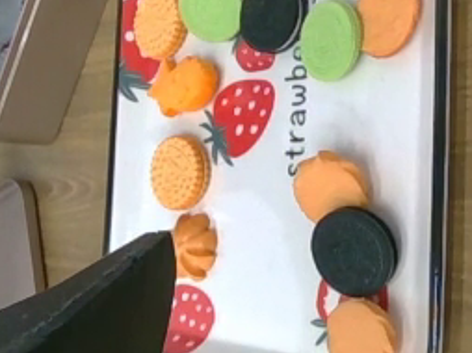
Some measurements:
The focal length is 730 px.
<question>If this picture were rotated 180 degrees, would the black cookie at 354,246 end up to the right or left of the orange cookie at 179,171?</question>
<answer>left</answer>
<question>Suppose the black cookie at 354,246 gets bumped leftward in the photo. Does that move it toward the centre?</question>
<answer>yes</answer>
<question>Say someone nudges the tray at 387,116 straight toward the middle of the picture. Would it slide right or left?</question>
<answer>left</answer>
<question>If this photo were printed across a two-page spread, which page would the tray at 387,116 be on, right or left?</question>
<answer>right</answer>
